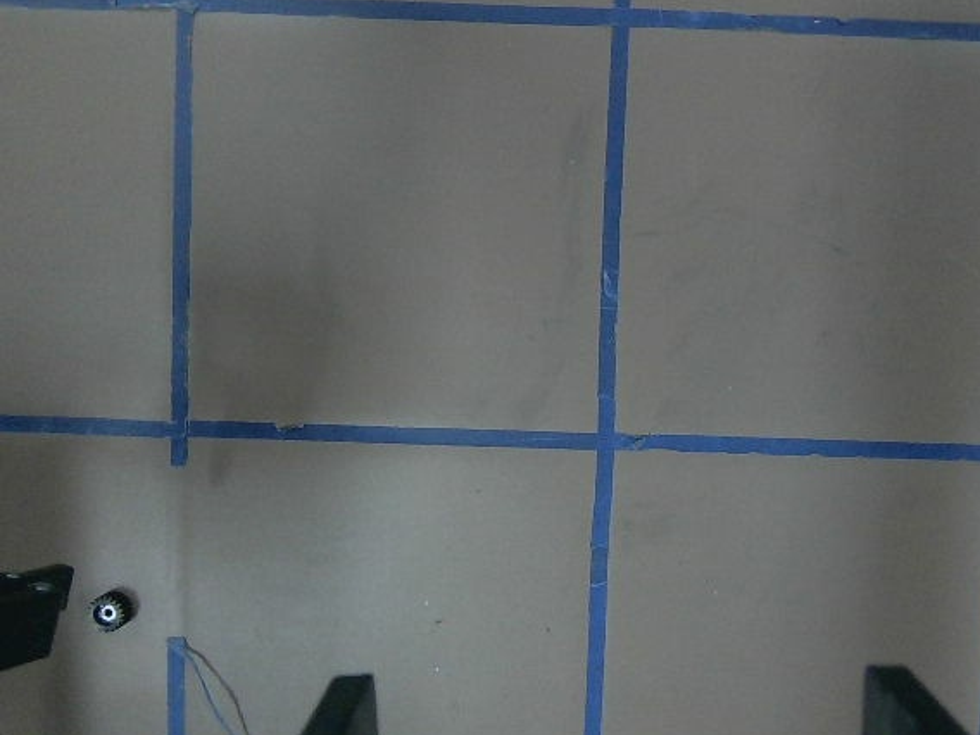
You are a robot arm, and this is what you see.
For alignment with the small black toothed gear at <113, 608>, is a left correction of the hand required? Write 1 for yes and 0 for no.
1
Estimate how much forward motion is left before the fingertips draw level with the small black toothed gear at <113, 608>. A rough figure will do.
11 inches
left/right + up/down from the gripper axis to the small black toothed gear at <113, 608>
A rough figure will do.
10 inches to the left / 4 inches down
